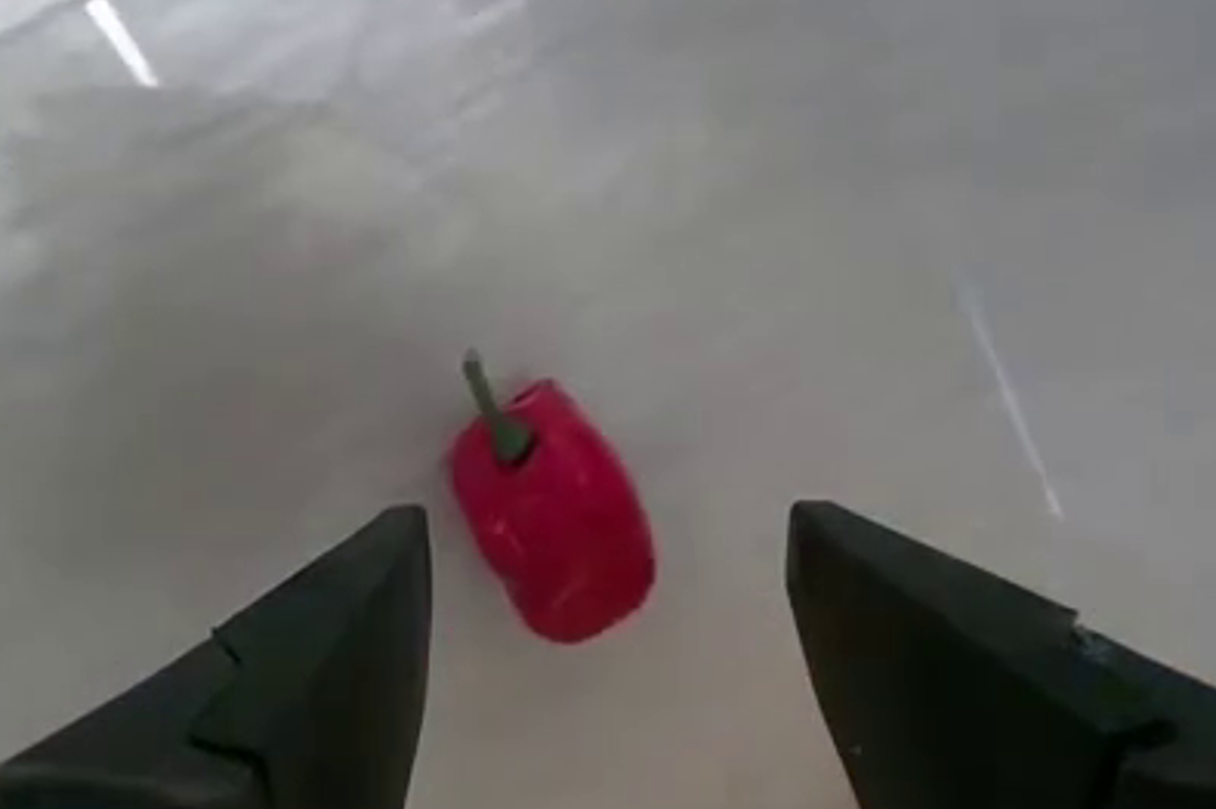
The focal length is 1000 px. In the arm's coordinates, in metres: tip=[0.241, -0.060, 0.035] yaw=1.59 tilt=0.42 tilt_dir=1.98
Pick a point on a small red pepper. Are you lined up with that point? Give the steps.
Small red pepper: at (547, 498)
Going straight down, the gripper lands at: (529, 504)
Offset right in the image ~ 0.002 m
Offset up in the image ~ 0.001 m
Image right, in the arm's axes = (cos(yaw), sin(yaw)) = (cos(1.59), sin(1.59)) = (-0.019, 1.000)
Image up, in the arm's axes = (-sin(yaw), cos(yaw)) = (-1.000, -0.019)
Move = offset right * image right + offset up * image up = 0.002 * (-0.019, 1.000) + 0.001 * (-1.000, -0.019) = (-0.001, 0.002) m
Target = tip + move = (0.241, -0.060) + (-0.001, 0.002) = (0.240, -0.058) m
Distance to move = sqrt((-0.001)**2 + 0.002**2) = 0.002 m
Lined up (within 0.02 m)? 0.002 < 0.02, so yes
